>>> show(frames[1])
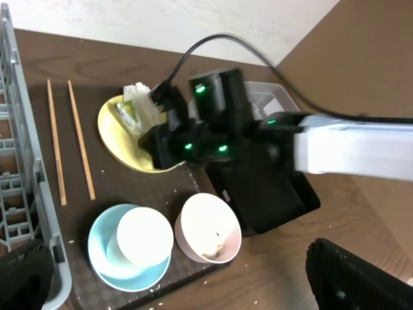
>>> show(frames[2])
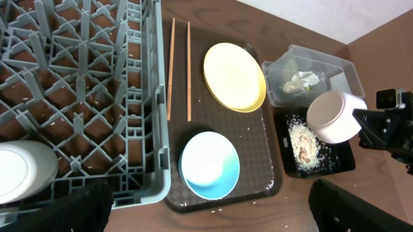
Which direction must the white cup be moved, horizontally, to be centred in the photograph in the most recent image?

left

